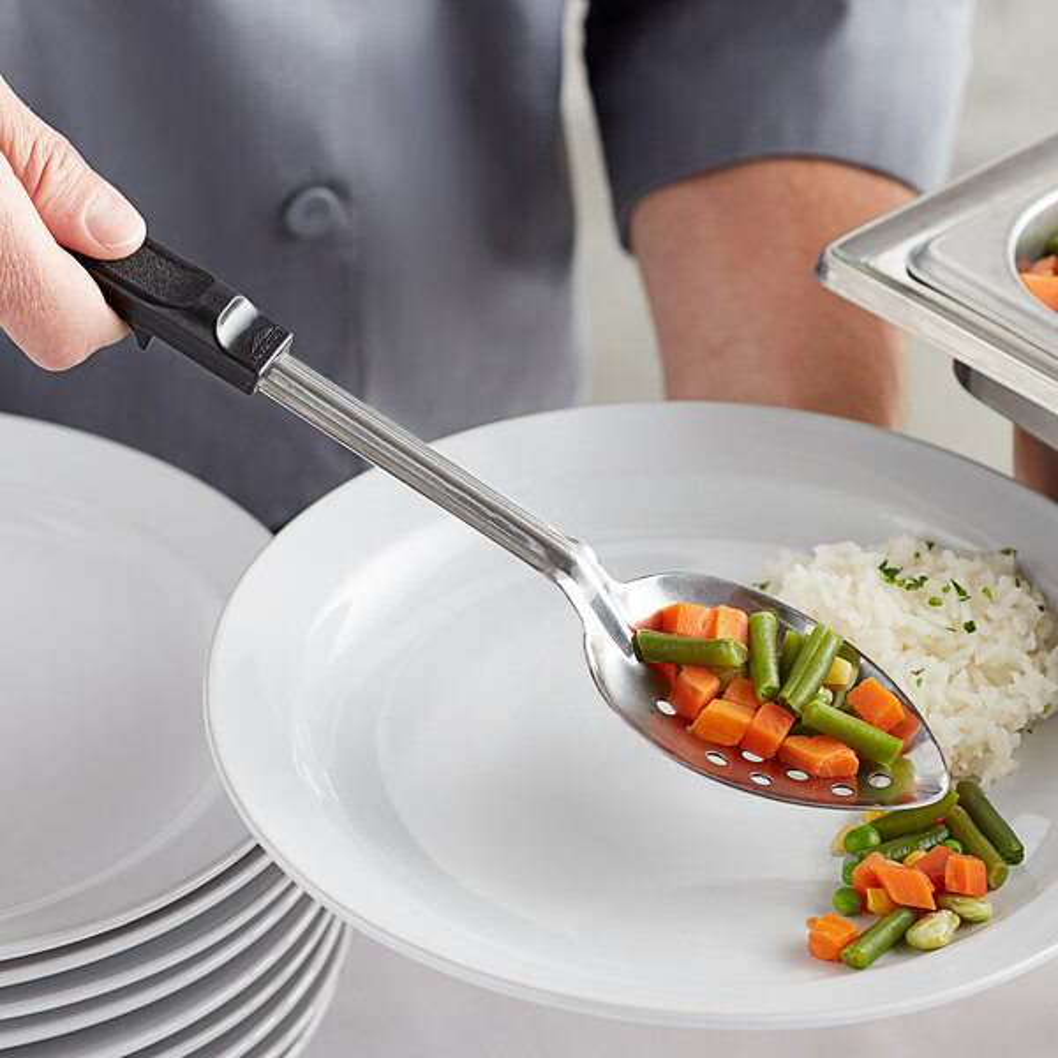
(1) how far apart the diced carrot located at (819, 757) and the green bean piece located at (688, 649)
Solution: Around 0.045 m.
(2) Is the spoon handle shaft less than 1.2 m from the camera?
Solution: yes
(3) Calculate the distance from point (866, 454) to the spoon handle shaft located at (448, 487).
Solution: Somewhere around 0.139 m.
